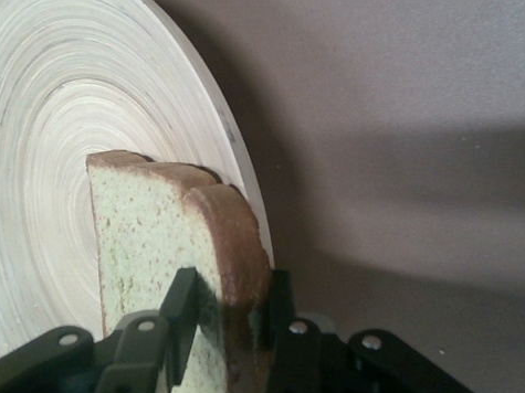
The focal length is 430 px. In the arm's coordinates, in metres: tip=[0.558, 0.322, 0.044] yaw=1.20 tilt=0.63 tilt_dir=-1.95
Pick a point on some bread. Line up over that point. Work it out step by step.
Bread: pixel (166, 218)
Where the gripper would land: (235, 297)
Gap right in the picture ~ -0.026 m
Gap up in the picture ~ 0.029 m
Picture right, in the arm's axes = (cos(yaw), sin(yaw)) = (cos(1.20), sin(1.20)) = (0.362, 0.932)
Picture up, in the arm's axes = (-sin(yaw), cos(yaw)) = (-0.932, 0.362)
Move = gap right * picture right + gap up * picture up = -0.026 * (0.362, 0.932) + 0.029 * (-0.932, 0.362) = (-0.036, -0.014) m
Goal = tip + move = (0.558, 0.322) + (-0.036, -0.014) = (0.522, 0.308) m
Distance to move = sqrt((-0.036)**2 + (-0.014)**2) = 0.039 m
Lined up already (within 0.02 m)? 0.039 >= 0.02, so no
